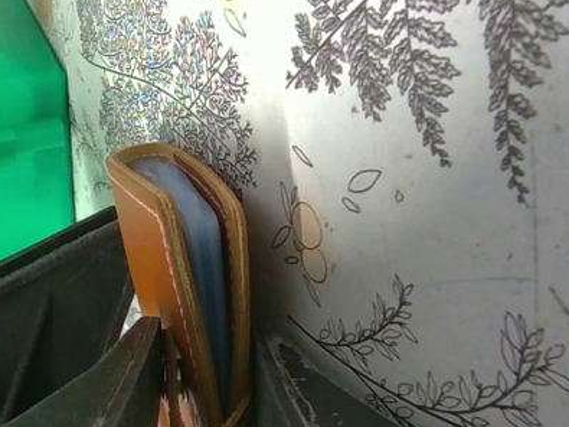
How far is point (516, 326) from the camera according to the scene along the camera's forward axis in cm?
8.5

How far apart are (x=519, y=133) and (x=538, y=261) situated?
0.052 feet

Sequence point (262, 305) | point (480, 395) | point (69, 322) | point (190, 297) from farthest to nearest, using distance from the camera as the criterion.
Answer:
1. point (69, 322)
2. point (262, 305)
3. point (190, 297)
4. point (480, 395)

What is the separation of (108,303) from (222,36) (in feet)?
0.298

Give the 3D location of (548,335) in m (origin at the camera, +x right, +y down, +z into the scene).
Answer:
(0.033, 0.015, 0.081)

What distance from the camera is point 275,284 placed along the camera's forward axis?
0.141 metres

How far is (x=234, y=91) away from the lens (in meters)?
0.138

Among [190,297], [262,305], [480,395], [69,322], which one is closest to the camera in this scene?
[480,395]

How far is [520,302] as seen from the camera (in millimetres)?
84

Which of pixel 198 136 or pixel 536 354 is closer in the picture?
pixel 536 354

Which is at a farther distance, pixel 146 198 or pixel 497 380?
pixel 146 198

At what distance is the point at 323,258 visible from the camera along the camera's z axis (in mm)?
122

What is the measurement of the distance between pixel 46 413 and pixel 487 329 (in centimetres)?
6.3

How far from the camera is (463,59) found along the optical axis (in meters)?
0.083

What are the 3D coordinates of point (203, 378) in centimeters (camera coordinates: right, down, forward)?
(-1.7, 3.5, 12.9)

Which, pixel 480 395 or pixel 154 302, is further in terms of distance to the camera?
pixel 154 302

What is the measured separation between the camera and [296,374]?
0.336 ft

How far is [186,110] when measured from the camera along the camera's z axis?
0.162m

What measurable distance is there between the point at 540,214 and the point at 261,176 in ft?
0.224

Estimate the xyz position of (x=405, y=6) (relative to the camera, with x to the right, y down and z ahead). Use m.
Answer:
(0.016, -0.028, 0.090)

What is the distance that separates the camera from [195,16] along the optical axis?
0.145 meters

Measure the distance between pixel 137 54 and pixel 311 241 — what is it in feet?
0.306

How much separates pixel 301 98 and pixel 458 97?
3.7 centimetres
